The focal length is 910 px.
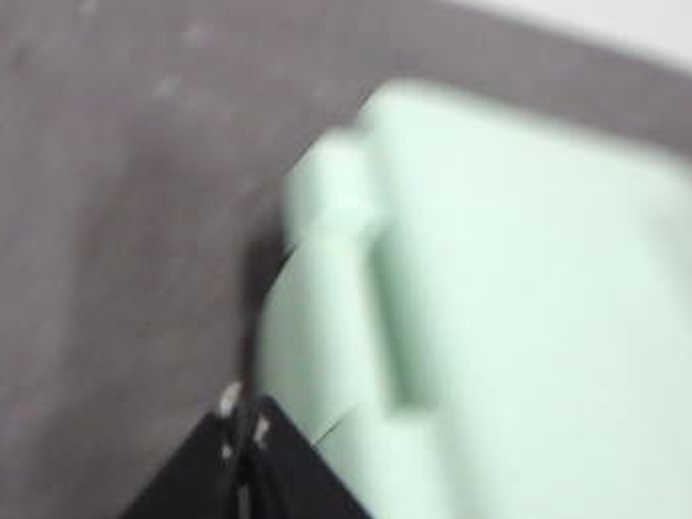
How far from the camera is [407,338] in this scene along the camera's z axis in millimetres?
265

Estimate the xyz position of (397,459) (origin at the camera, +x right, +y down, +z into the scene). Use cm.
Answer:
(1.2, 4.8, 22.8)

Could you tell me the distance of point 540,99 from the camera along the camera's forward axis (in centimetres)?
66.0

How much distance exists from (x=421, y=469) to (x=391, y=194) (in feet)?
0.363

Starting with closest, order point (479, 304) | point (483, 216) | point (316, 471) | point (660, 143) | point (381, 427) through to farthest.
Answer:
point (316, 471)
point (381, 427)
point (479, 304)
point (483, 216)
point (660, 143)

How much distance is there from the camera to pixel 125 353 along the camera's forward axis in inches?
12.79

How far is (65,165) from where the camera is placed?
393 millimetres

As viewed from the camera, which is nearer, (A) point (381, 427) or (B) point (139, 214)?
(A) point (381, 427)

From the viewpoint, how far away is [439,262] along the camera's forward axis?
284 mm

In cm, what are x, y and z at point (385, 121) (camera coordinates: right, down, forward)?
(1.5, -5.2, 34.5)

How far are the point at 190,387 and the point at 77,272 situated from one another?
0.218ft

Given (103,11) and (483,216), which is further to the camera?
(103,11)

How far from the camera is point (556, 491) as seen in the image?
0.226 meters

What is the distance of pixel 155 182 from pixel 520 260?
18.4 cm

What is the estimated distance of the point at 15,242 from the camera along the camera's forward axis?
1.133ft

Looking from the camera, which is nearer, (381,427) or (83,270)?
(381,427)

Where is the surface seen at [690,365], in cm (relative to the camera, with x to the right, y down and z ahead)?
(10.1, 3.1, 28.8)

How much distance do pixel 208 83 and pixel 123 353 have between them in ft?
0.724

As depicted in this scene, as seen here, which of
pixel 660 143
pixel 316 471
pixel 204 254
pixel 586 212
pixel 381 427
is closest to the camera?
pixel 316 471

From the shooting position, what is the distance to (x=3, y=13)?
476 mm

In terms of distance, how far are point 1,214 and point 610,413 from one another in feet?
0.777

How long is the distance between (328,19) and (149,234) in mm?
308

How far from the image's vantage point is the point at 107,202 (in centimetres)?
38.6
